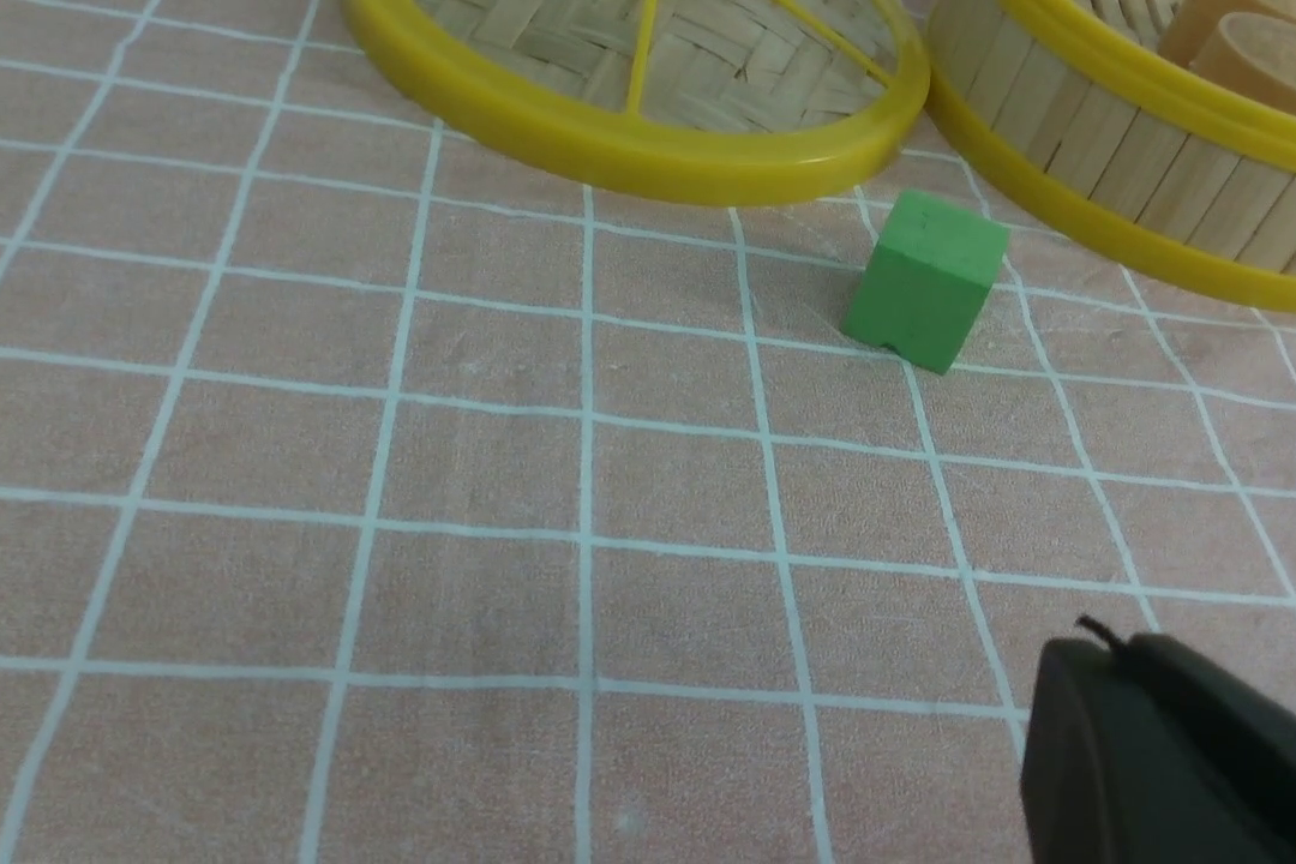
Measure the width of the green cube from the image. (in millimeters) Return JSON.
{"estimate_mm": 34}
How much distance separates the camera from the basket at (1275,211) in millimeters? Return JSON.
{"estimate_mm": 367}
